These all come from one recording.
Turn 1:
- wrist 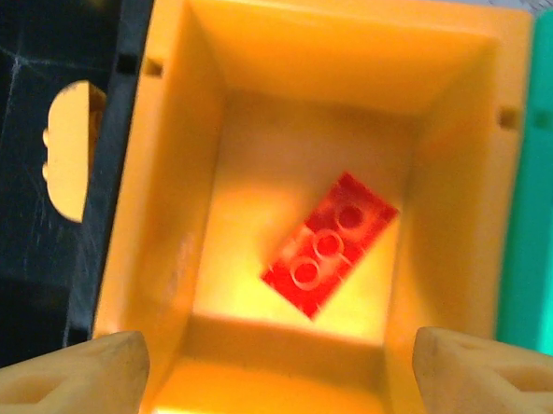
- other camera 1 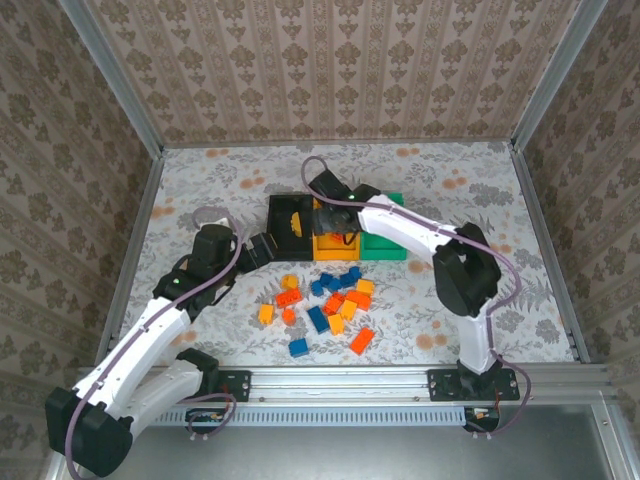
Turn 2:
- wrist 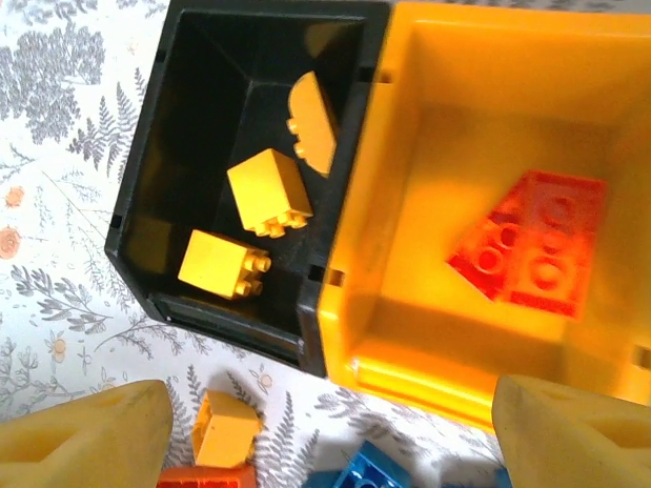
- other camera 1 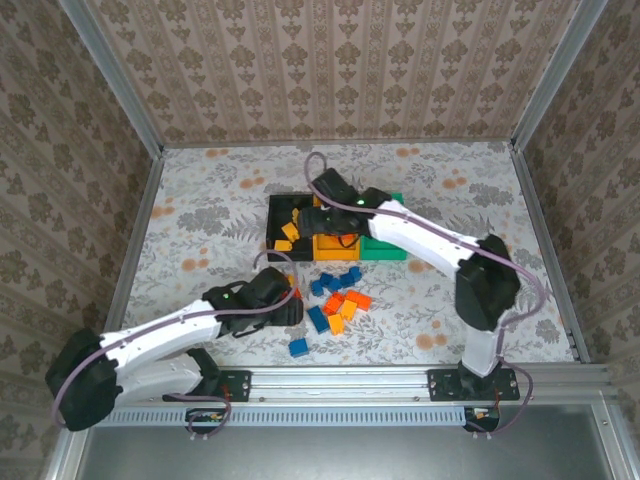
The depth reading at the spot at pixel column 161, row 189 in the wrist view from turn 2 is 22.8 cm.
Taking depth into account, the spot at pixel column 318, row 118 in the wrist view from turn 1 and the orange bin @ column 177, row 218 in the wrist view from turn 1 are 9.0 cm apart.
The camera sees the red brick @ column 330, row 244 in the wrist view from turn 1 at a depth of 16.2 cm.
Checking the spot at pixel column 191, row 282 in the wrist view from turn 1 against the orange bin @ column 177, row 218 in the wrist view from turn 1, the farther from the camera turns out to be the spot at pixel column 191, row 282 in the wrist view from turn 1.
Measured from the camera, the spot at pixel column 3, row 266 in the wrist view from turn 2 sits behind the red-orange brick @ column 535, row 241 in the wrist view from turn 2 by 15.1 cm.
